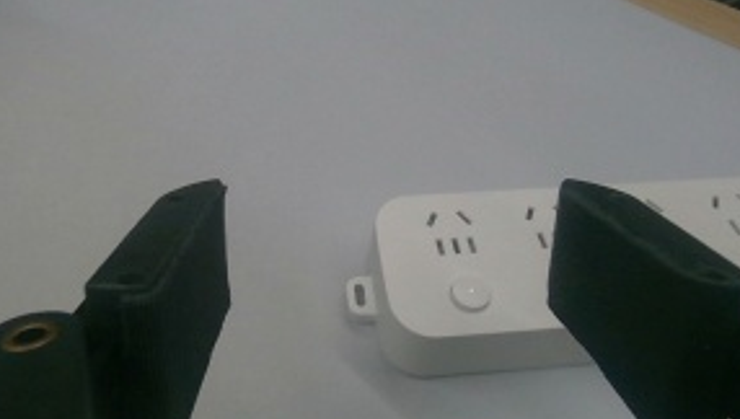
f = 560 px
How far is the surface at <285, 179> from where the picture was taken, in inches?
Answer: 11.1 inches
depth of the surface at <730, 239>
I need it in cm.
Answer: 24.0 centimetres
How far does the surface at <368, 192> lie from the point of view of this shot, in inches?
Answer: 11.1 inches
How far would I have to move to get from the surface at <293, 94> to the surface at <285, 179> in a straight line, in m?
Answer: 0.069 metres
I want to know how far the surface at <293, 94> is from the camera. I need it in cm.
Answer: 32.7 centimetres
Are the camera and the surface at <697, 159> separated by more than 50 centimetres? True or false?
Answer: False
